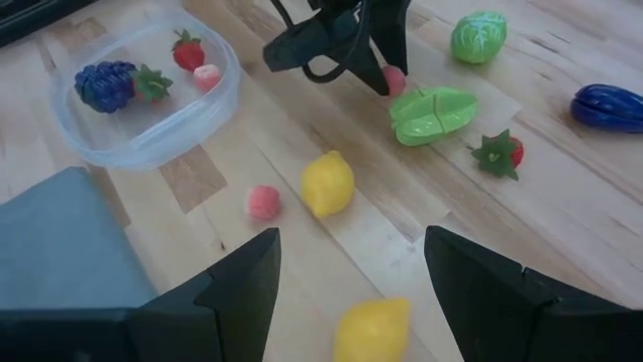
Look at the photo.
If the photo were rotated 180 degrees, which side of the yellow lemon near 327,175 would the small red strawberry near 498,155 be on, left or right?
left

If every pixel's x is replaced by the image width minus x, which side of the pink fruit near 262,202 does the small red strawberry near 498,155 land on, right or left?
left

To open up the sideways distance to the pink fruit near 262,202, should the arm shift left or right as seen by the wrist camera?
right

